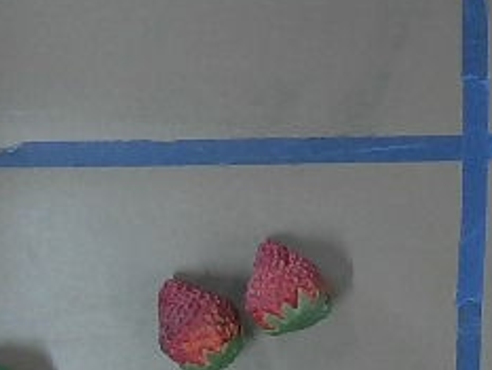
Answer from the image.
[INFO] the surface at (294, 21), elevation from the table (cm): 0.0
